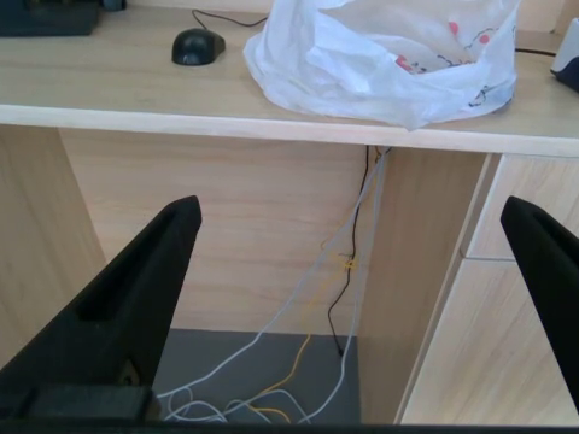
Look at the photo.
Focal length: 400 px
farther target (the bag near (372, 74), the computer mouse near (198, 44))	computer mouse
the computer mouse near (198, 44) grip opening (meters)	0.066
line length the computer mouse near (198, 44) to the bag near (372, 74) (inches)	11.5
